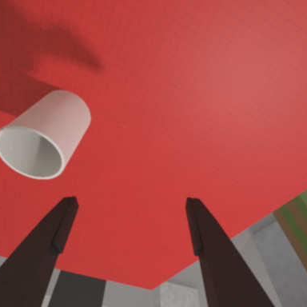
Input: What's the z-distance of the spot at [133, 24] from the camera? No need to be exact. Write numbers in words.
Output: one hundred ninety-five millimetres
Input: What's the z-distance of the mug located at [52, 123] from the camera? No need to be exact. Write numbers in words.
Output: one hundred seventy-nine millimetres
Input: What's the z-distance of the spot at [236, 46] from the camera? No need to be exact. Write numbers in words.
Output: two hundred nine millimetres
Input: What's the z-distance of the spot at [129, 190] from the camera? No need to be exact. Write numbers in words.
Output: three hundred fifty-two millimetres
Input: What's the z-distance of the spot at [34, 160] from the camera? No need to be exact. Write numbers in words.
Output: two hundred eleven millimetres
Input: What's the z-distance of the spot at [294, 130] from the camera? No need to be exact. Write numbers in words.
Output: two hundred seventy-three millimetres
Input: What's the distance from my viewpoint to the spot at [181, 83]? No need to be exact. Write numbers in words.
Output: two hundred thirty-two millimetres
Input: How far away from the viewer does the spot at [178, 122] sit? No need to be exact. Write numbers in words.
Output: two hundred sixty-five millimetres
